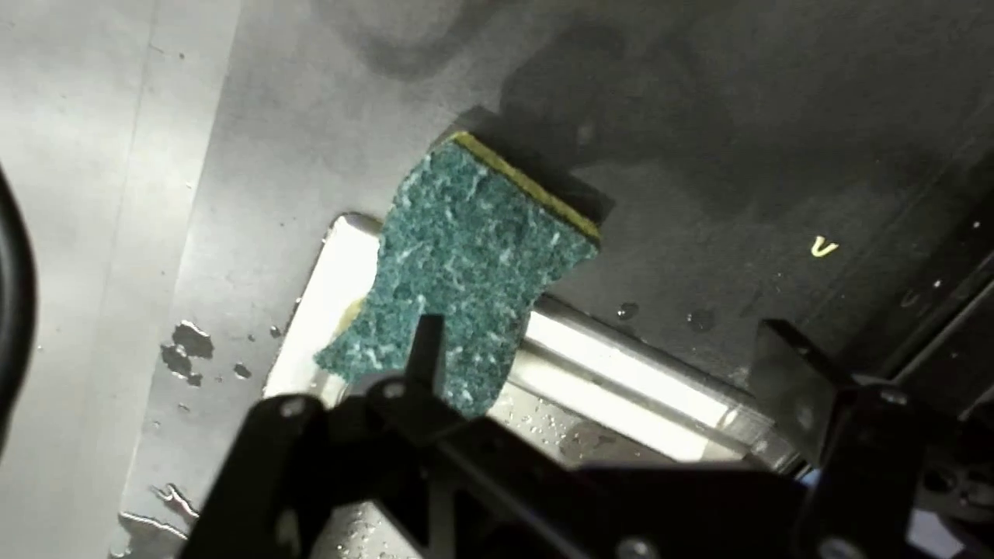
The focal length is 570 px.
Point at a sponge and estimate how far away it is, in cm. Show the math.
Location: (484, 237)
Edge pixels: (380, 240), (521, 338)
Size in pixels = sqrt((521 - 380)^2 + (338 - 240)^2) = 172 px
True size: about 6.5 cm
Depth = focal length * true size / size in pixels = 570 * 6.5 / 172 = 21.5 cm
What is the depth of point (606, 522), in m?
0.073
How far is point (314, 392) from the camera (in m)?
0.280
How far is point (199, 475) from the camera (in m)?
0.315
